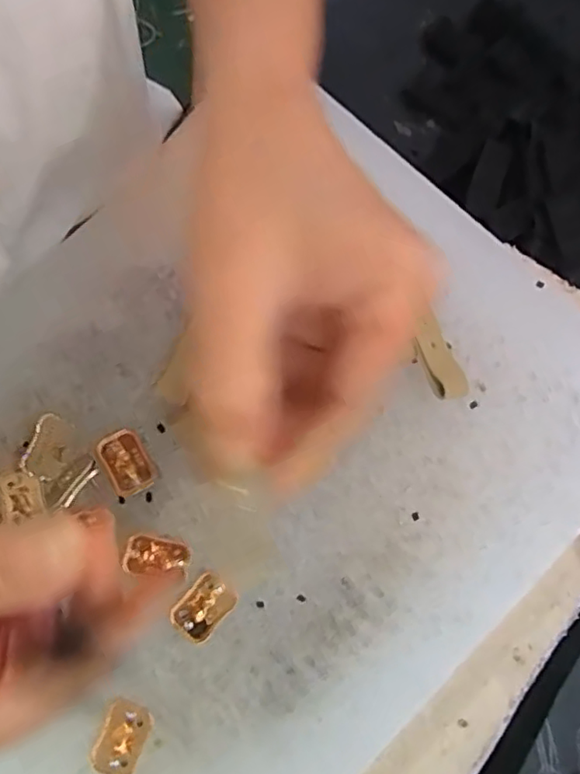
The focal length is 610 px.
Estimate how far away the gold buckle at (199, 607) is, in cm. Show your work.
Edge pixels: (224, 581), (180, 632)
Real size ≈ 2.7 cm
Size in pixels = √((224 - 180)² + (632 - 581)²) = 67 px
Distance = focal length × real size / size in pixels = 610 × 2.7 / 67 = 24.6 cm
